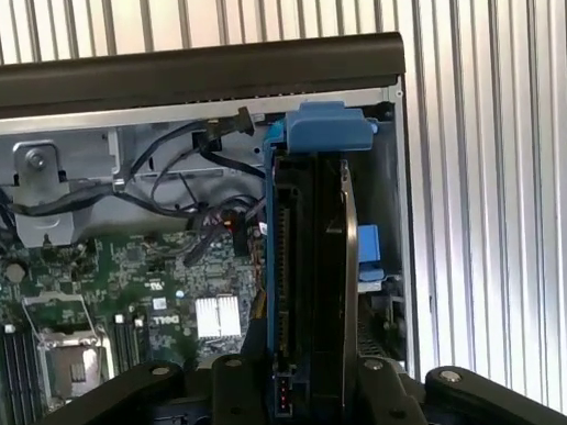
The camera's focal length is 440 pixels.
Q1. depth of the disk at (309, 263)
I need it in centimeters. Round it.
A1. 11

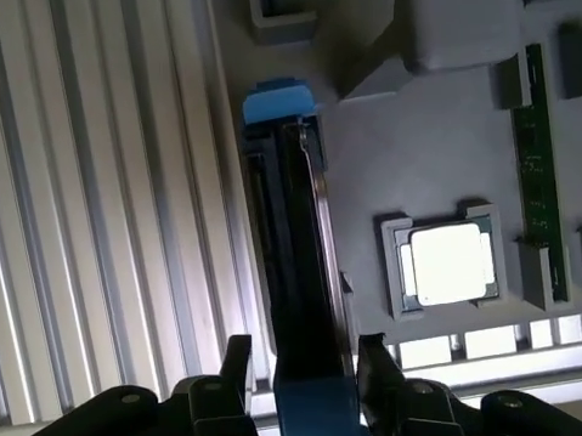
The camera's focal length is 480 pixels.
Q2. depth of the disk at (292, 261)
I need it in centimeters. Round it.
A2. 12

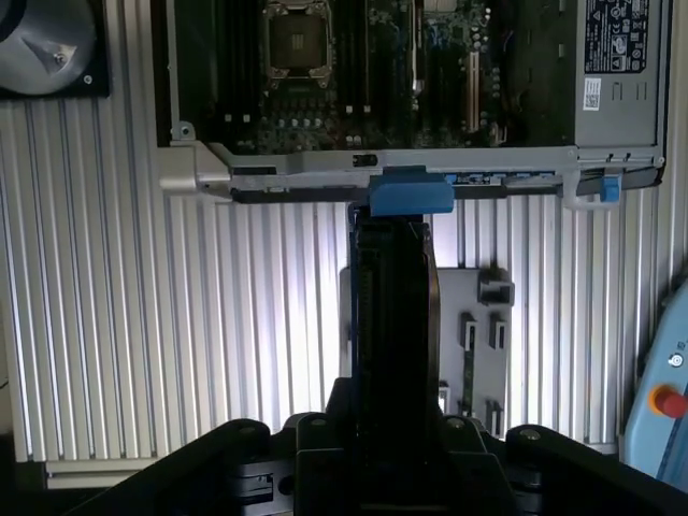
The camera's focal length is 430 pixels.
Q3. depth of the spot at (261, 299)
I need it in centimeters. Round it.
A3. 53

